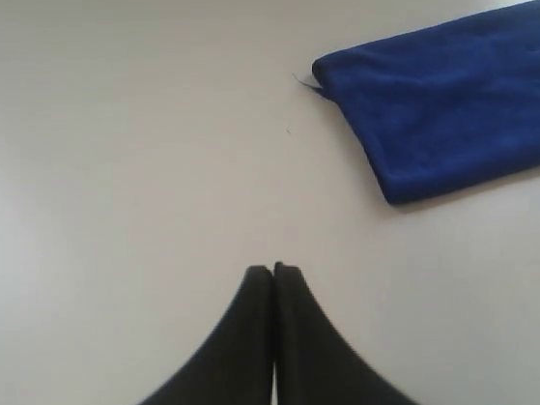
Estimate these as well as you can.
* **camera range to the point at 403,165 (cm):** 39
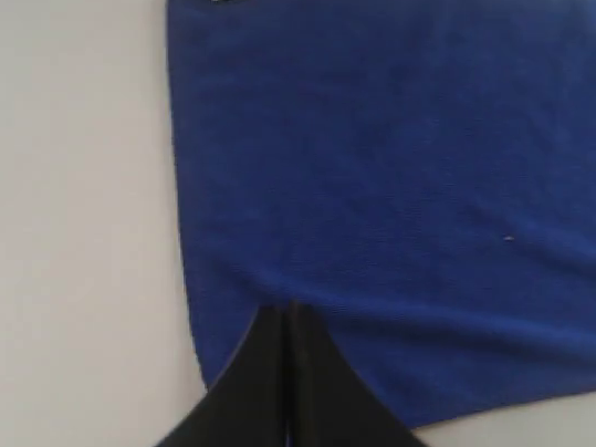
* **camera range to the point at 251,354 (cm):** 9
